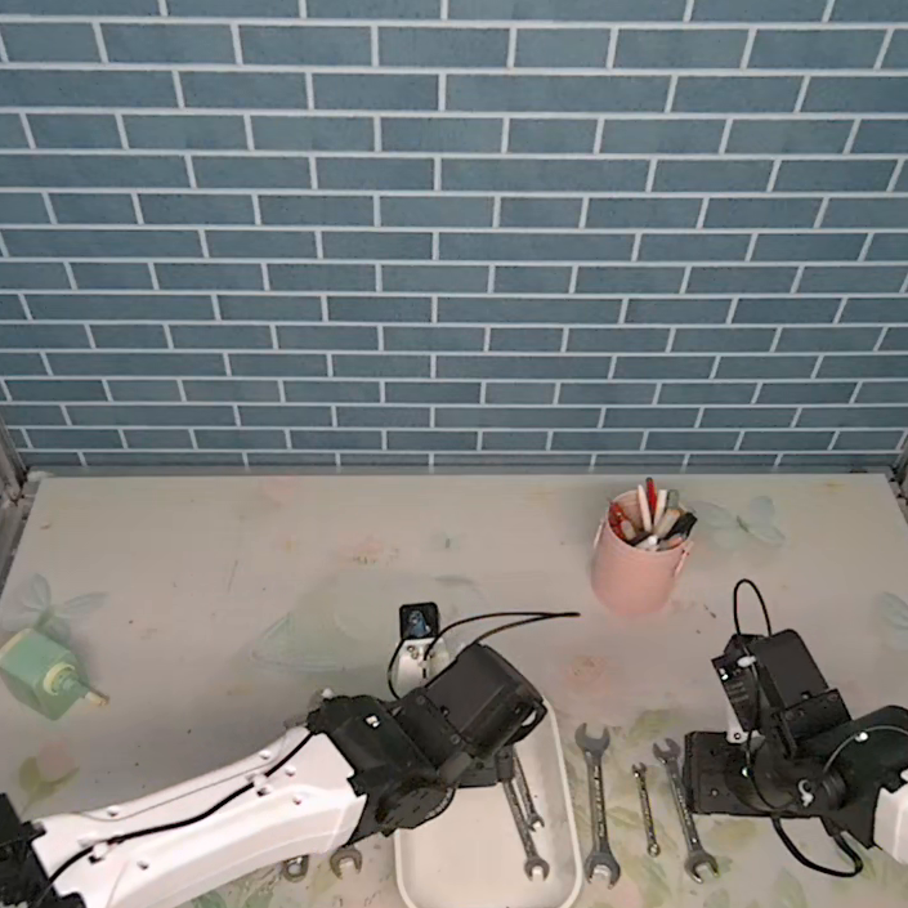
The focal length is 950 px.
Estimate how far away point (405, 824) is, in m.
0.60
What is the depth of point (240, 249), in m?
1.02
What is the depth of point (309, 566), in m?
1.14
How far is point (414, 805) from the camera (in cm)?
59.0
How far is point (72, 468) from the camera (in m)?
1.26
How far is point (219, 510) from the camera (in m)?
1.20
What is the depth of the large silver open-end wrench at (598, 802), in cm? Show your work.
Opposite edges: (593, 736), (603, 867)
True size ≈ 13.3 cm
Size in the image = √((603 − 593)² + (867 − 736)²) = 131 px
Depth = focal length × true size ÷ size in the image = 950 × 13.3 ÷ 131 = 96.5 cm
